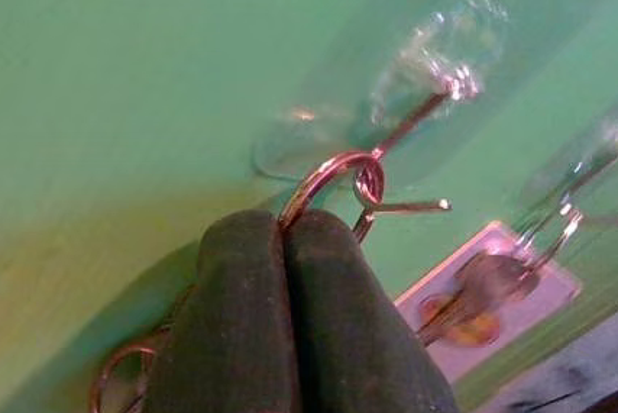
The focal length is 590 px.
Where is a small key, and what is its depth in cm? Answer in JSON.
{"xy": [492, 280], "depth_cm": 18.4}
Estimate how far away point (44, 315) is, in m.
0.109
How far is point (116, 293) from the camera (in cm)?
11.3
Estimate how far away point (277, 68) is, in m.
0.092
